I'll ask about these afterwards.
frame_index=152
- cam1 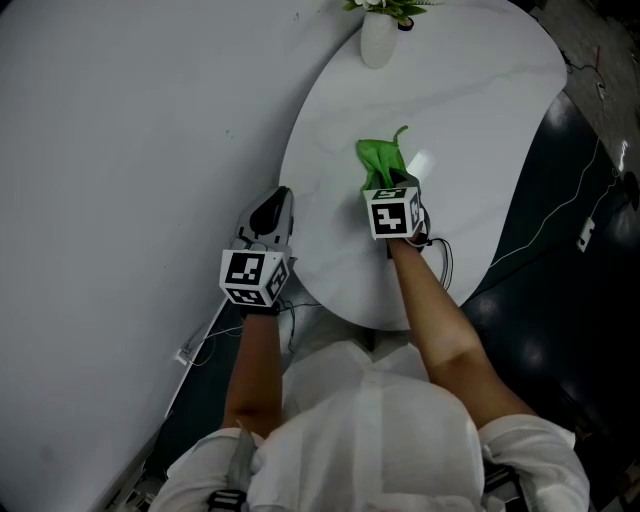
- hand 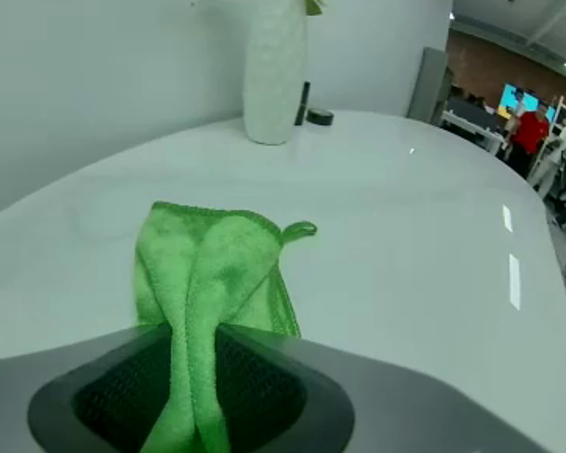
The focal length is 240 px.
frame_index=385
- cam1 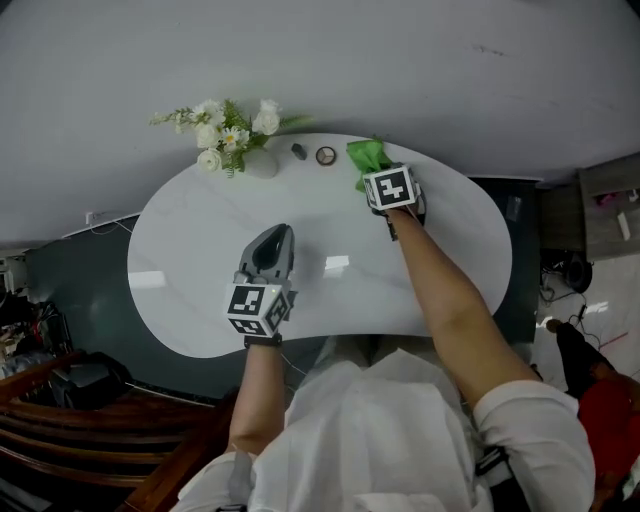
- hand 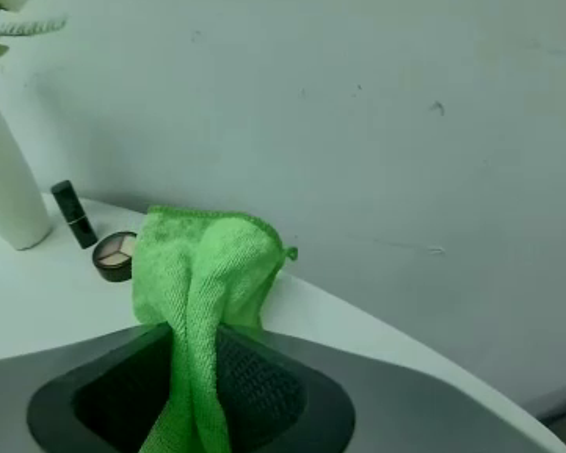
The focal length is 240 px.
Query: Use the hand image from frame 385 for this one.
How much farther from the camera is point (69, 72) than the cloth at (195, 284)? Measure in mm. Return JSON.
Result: {"estimate_mm": 53}
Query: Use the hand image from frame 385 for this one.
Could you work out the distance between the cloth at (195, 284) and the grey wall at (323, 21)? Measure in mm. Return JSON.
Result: {"estimate_mm": 187}
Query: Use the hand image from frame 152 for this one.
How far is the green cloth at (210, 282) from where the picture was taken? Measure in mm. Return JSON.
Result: {"estimate_mm": 107}
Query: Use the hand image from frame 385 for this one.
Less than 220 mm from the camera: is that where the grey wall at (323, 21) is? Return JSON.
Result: {"estimate": true}
